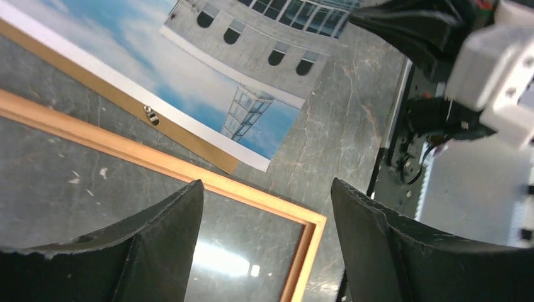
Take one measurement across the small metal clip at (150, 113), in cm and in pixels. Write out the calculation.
True span ~ 2.3 cm
Opposite edges: (147, 106), (156, 125)
Apparent span = sqrt((156 - 147)**2 + (125 - 106)**2) = 21 px
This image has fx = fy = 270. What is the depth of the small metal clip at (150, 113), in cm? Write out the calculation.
Distance = focal length * true span / apparent span = 270 * 2.3 / 21 = 29.6 cm
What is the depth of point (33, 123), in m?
0.248
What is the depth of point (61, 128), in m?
0.250
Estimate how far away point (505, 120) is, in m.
0.170
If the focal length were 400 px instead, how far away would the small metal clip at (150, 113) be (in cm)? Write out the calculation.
Distance = focal length * true span / apparent span = 400 * 2.3 / 21 = 43.8 cm
